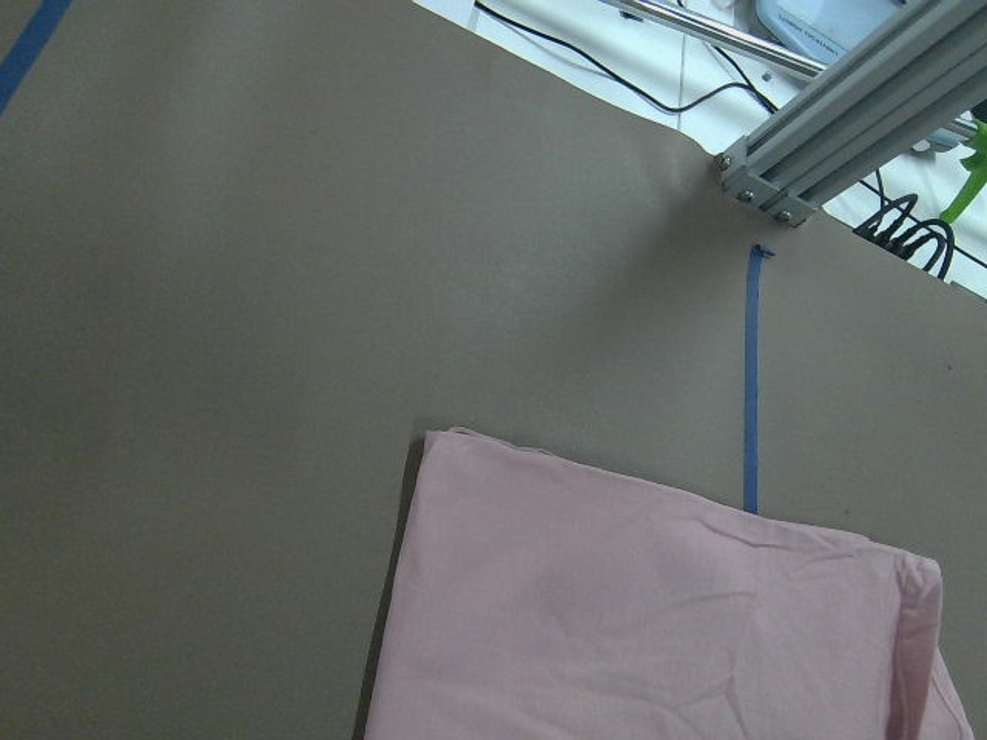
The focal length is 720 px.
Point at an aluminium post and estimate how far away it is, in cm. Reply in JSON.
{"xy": [833, 108], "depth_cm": 39.3}
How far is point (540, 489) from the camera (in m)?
0.339
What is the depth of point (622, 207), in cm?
42.6
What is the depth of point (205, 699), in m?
0.254
